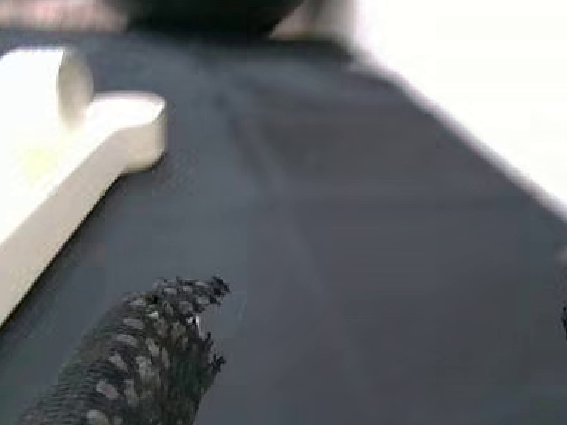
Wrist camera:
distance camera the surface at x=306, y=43 It's roughly 76.8 cm from the lens.
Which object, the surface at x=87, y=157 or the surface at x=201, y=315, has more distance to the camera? Looks like the surface at x=87, y=157.
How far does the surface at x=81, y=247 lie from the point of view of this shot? 30.7 cm, roughly.
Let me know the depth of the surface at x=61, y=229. About 30.2 cm from the camera.
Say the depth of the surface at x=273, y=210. Roughly 35.5 cm from the viewpoint.
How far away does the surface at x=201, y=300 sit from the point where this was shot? The camera is 9.4 cm from the surface at x=201, y=300.
